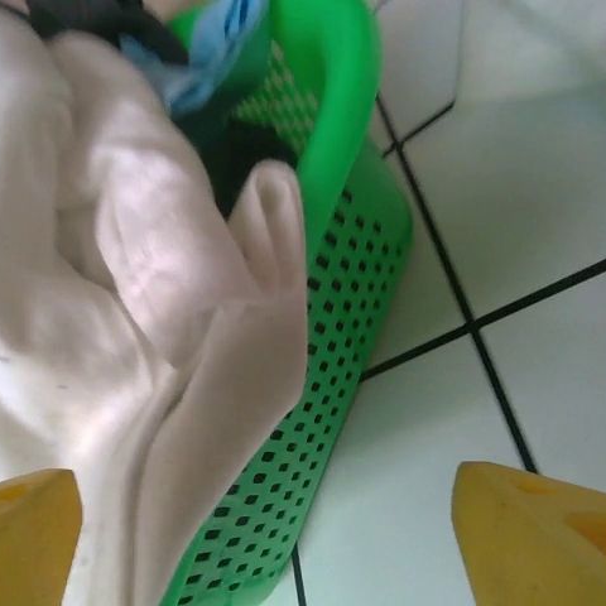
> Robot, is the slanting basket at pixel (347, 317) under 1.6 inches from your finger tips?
No.
